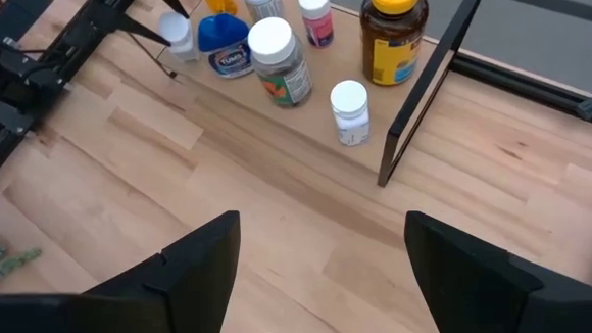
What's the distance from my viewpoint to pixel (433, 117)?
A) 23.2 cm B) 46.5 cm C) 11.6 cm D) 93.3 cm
B)
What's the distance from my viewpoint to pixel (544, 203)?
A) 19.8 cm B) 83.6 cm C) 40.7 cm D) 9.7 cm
C)
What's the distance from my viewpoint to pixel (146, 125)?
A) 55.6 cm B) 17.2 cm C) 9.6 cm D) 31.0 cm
A)
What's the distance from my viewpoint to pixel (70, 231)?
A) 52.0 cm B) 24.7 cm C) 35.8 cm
A)
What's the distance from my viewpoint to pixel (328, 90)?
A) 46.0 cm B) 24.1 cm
A)
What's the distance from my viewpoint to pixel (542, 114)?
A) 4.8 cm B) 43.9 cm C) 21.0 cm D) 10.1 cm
B)
